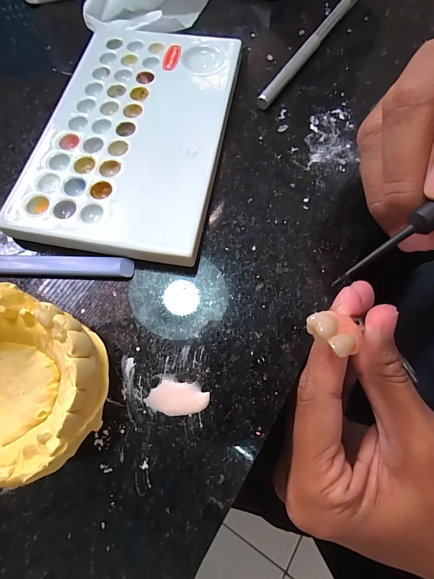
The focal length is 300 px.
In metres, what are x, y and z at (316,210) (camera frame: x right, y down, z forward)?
(0.051, -0.040, 0.152)

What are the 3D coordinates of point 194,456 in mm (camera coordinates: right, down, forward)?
(-8, 63, 111)

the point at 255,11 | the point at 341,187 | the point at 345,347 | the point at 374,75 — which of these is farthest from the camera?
the point at 255,11

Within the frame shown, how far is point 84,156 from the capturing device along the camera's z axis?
15.5 cm

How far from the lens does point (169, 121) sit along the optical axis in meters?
0.164

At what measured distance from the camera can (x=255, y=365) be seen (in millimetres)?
124

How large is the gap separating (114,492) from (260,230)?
125 mm

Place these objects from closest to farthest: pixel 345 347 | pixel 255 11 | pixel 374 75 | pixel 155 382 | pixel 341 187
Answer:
1. pixel 345 347
2. pixel 155 382
3. pixel 341 187
4. pixel 374 75
5. pixel 255 11

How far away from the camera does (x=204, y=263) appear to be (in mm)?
142

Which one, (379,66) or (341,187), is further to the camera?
(379,66)

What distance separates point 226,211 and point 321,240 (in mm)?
49

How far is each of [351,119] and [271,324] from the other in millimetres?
133

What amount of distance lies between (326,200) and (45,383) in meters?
0.149

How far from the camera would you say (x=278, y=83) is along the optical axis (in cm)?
17.6

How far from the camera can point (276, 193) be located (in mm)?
157

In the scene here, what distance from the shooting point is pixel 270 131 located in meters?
0.173

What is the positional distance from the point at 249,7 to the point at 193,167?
165 millimetres

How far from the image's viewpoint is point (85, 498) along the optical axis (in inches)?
4.19

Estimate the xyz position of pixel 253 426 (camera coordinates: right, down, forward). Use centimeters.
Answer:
(1.4, 5.3, 11.5)

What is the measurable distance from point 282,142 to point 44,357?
0.520ft

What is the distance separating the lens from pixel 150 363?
12.5 centimetres

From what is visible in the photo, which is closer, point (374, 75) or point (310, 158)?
point (310, 158)

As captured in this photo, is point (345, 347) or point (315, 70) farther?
point (315, 70)
